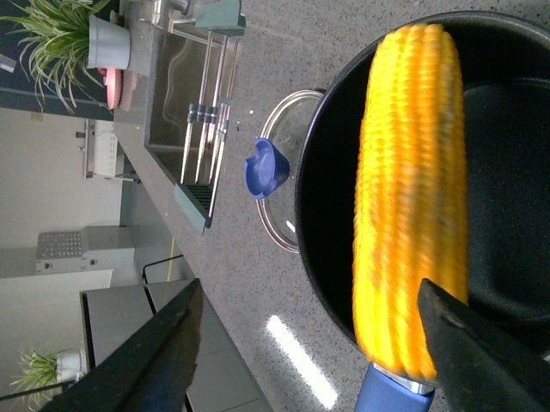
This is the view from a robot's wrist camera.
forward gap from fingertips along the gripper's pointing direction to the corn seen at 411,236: 4 centimeters
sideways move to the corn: Right 5 centimeters
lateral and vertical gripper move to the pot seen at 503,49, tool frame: Right 10 centimeters / up 6 centimeters
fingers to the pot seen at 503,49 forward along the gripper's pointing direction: 9 centimeters
